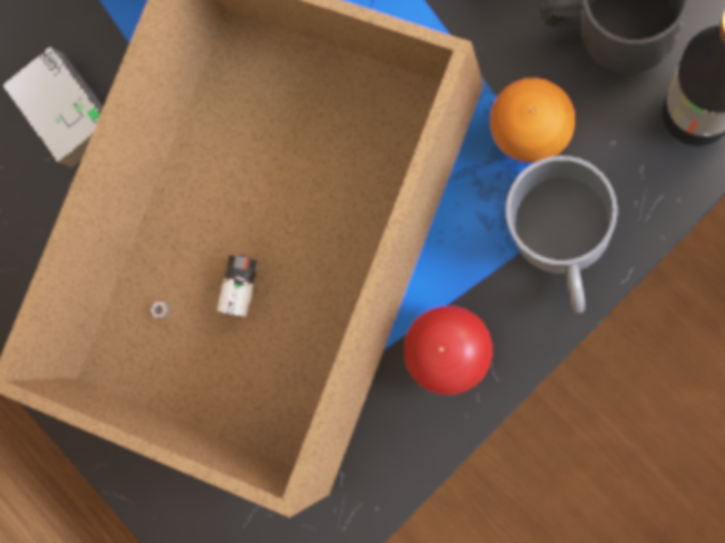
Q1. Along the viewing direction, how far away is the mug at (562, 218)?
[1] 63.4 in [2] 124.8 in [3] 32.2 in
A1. 3

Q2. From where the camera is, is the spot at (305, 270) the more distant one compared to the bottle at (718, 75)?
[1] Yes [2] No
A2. 1

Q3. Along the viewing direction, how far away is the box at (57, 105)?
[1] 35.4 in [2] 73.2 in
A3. 1

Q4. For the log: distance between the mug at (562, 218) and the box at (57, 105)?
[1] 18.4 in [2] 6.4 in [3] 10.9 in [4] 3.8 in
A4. 1

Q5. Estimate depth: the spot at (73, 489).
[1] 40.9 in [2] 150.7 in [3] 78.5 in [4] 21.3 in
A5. 1

